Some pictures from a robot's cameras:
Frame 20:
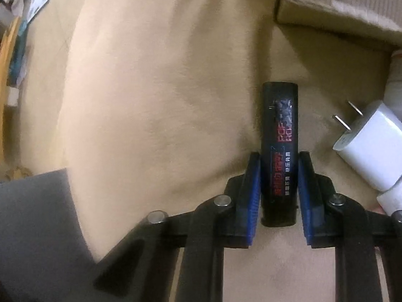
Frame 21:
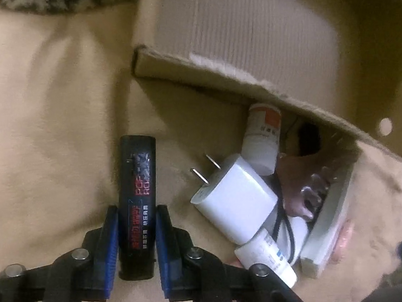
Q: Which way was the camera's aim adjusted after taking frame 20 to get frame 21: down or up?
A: up
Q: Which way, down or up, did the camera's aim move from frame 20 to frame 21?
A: up
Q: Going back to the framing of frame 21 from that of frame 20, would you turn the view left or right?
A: right
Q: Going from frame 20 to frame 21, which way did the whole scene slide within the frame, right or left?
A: left
